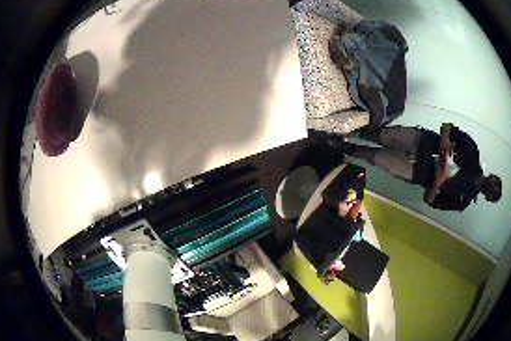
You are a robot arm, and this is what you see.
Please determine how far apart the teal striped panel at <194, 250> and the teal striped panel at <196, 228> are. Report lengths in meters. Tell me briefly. Looks like 0.061 m.
